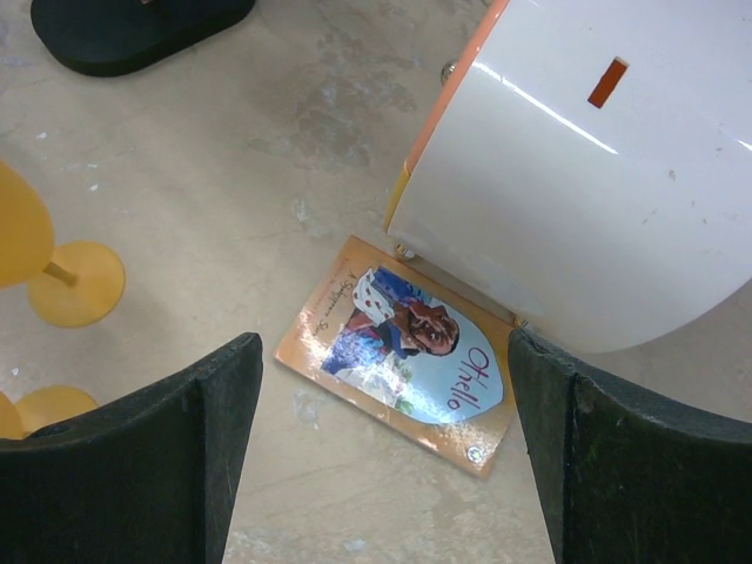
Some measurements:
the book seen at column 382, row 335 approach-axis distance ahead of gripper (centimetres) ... 13.5
